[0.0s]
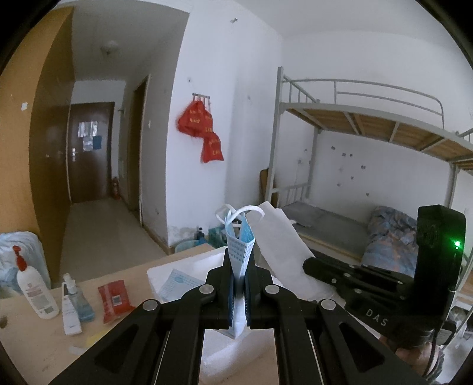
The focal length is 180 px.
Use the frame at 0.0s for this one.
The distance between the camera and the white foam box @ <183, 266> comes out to 28.5cm.
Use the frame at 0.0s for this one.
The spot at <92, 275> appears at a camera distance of 117.8cm.
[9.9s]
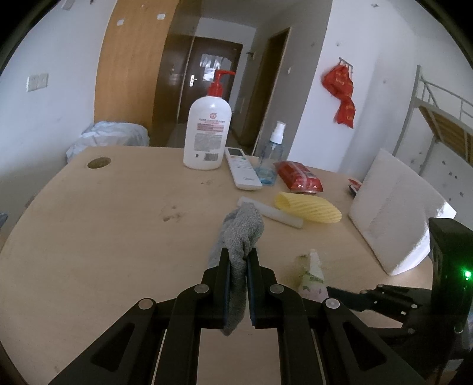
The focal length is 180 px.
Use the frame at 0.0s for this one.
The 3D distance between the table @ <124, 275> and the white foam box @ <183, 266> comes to 28.6cm.
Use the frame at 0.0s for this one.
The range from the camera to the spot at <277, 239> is 19.0cm.
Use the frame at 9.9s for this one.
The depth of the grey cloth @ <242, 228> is 11.3cm.
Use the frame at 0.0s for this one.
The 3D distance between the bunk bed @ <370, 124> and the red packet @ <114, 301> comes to 177.5cm.
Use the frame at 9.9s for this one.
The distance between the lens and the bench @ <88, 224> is 17.4cm.
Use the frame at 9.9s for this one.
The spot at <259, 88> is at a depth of 227.7cm.
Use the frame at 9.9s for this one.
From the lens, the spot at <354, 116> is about 143.8cm away.
